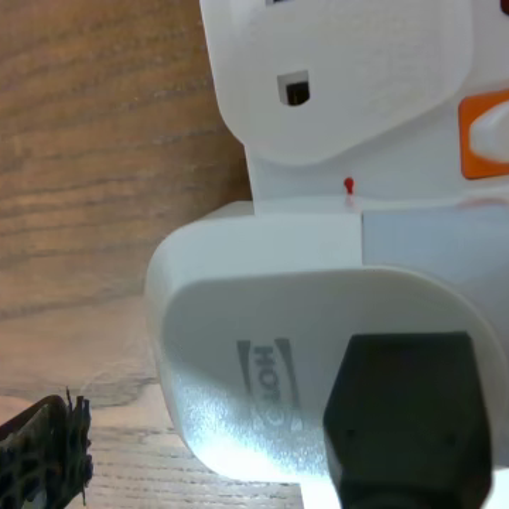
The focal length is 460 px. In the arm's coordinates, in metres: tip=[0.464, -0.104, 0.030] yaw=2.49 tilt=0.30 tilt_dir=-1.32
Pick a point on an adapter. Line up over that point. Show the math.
Adapter: at (358, 340)
Spot straight below the gripper: (267, 420)
Error right in the image ≈ 0.018 m
Error up in the image ≈ 0.029 m
Image right, in the arm's axes = (cos(yaw), sin(yaw)) = (cos(2.49), sin(2.49)) = (-0.795, 0.606)
Image up, in the arm's axes = (-sin(yaw), cos(yaw)) = (-0.606, -0.795)
Move = error right * image right + error up * image up = 0.018 * (-0.795, 0.606) + 0.029 * (-0.606, -0.795) = (-0.032, -0.012) m
Target = tip + move = (0.464, -0.104) + (-0.032, -0.012) = (0.432, -0.116) m
Length of the move = sqrt((-0.032)^2 + (-0.012)^2) = 0.034 m
Lined up to begin with (within 0.02 m)? 0.034 >= 0.02, so no
